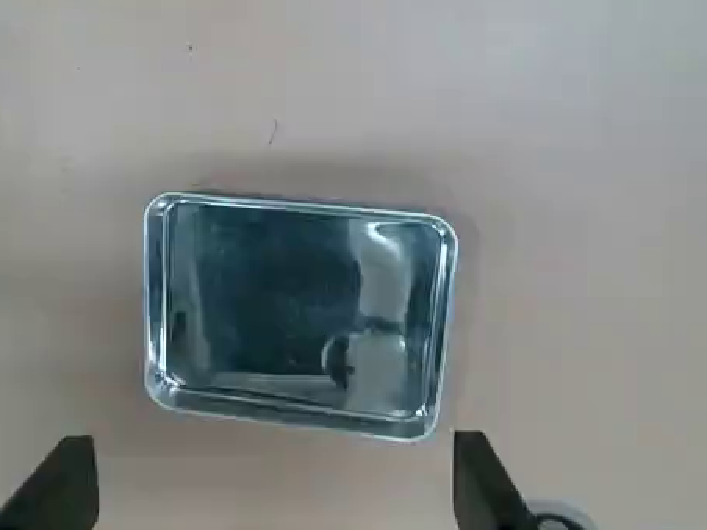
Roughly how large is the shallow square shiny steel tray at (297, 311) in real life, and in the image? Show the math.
Real span ≈ 27.3 cm
Edges: (145, 300), (448, 330)
Span in the image = √((448 - 145)² + (330 - 300)²) = 304 px
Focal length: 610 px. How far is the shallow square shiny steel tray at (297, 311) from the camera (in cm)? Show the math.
Depth = focal length × real span / span in the image = 610 × 27.3 / 304 = 54.8 cm
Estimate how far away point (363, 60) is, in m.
0.483
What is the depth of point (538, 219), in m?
0.489
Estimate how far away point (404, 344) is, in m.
0.528
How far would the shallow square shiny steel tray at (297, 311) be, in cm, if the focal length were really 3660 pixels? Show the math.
Depth = focal length × real span / span in the image = 3660 × 27.3 / 304 = 328.7 cm
